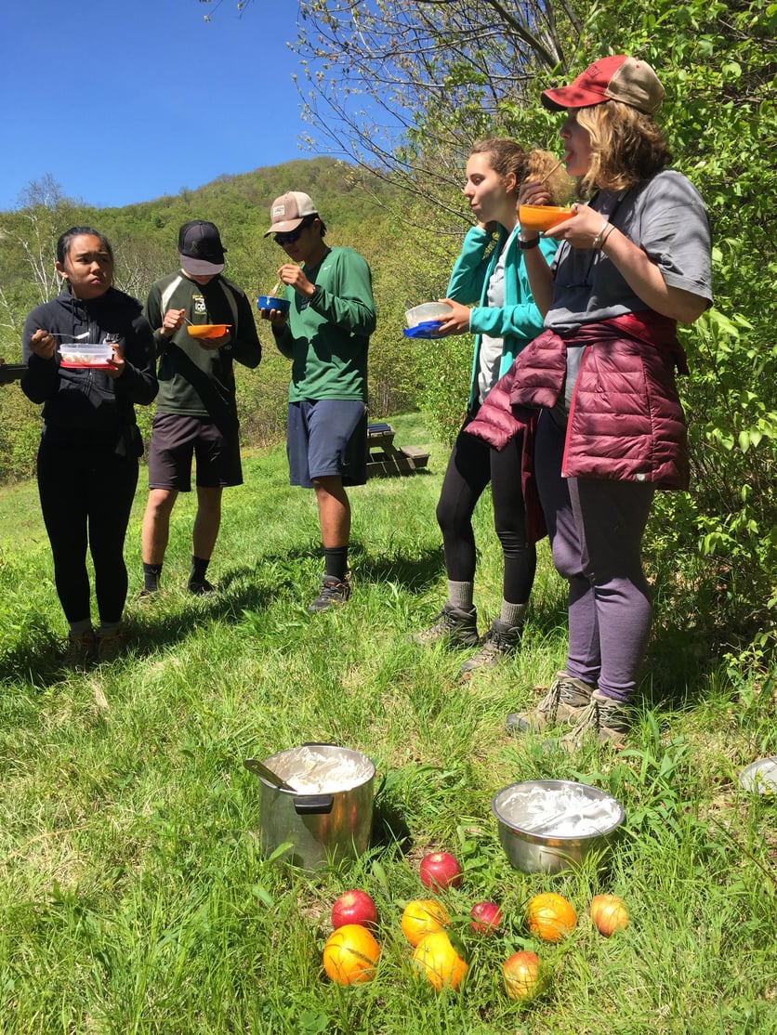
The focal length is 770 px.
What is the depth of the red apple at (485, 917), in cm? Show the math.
Edges: (486, 901), (486, 934)
True span ≈ 7.4 cm
Span in pixels = 934 - 901 = 33 px
Distance from the camera = focal length × true span / span in pixels = 770 × 7.4 / 33 = 172.7 cm
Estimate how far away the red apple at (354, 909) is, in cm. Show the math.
Edges: (330, 914), (377, 914)
True span ≈ 10.7 cm
Span in pixels = 377 - 330 = 47 px
Distance from the camera = focal length × true span / span in pixels = 770 × 10.7 / 47 = 175.3 cm
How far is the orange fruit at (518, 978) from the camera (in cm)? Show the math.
Edges: (521, 950), (521, 1001)
True span ≈ 10.3 cm
Span in pixels = 1001 - 950 = 51 px
Distance from the camera = focal length × true span / span in pixels = 770 × 10.3 / 51 = 155.5 cm
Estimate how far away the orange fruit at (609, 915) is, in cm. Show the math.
Edges: (608, 894), (608, 936)
True span ≈ 9.5 cm
Span in pixels = 936 - 894 = 42 px
Distance from the camera = focal length × true span / span in pixels = 770 × 9.5 / 42 = 174.2 cm
